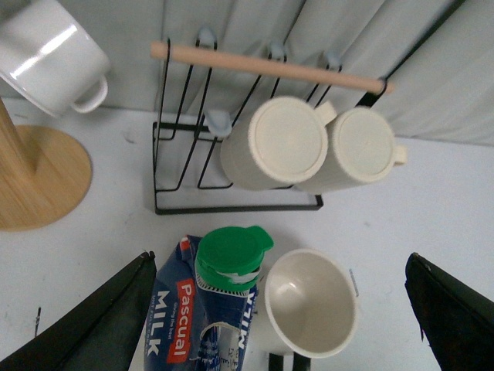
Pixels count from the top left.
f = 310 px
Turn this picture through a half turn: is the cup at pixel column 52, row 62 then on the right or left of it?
right
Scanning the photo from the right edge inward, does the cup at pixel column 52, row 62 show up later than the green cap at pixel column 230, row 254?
yes
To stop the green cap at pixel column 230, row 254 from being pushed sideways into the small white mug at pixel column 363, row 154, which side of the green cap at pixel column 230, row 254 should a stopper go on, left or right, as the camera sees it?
right
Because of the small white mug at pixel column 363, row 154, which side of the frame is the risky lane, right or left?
right
